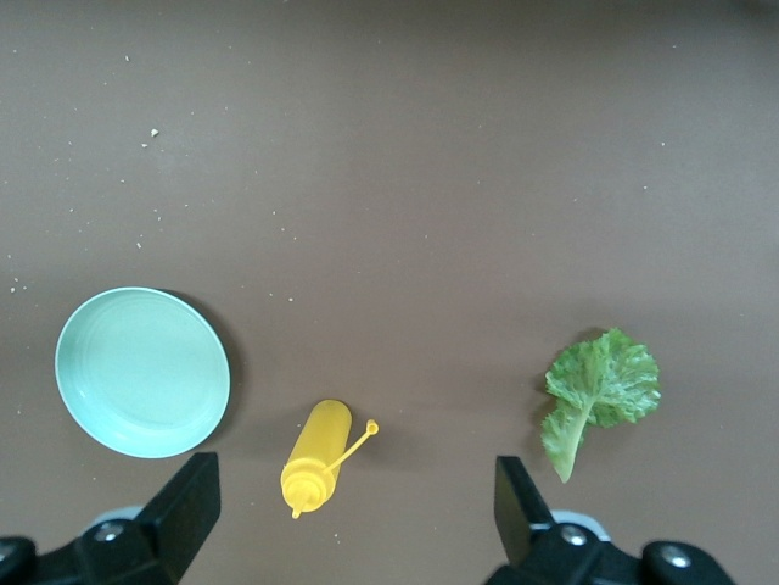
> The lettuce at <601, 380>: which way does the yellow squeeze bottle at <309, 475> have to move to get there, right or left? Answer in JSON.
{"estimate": "right"}
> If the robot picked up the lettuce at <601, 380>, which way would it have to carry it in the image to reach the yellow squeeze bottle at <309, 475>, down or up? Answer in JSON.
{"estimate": "down"}
